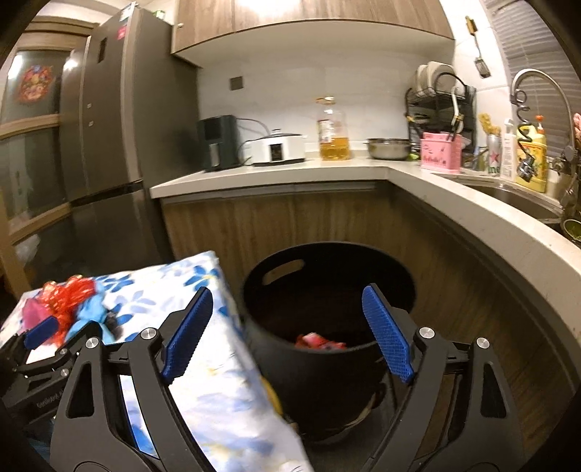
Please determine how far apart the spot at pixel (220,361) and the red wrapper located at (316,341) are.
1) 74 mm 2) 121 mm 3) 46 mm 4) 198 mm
4)
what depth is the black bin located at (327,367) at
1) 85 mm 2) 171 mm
2)
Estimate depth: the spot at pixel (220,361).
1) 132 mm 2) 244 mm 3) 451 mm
2)
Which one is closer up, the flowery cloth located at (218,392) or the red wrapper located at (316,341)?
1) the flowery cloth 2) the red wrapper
1)
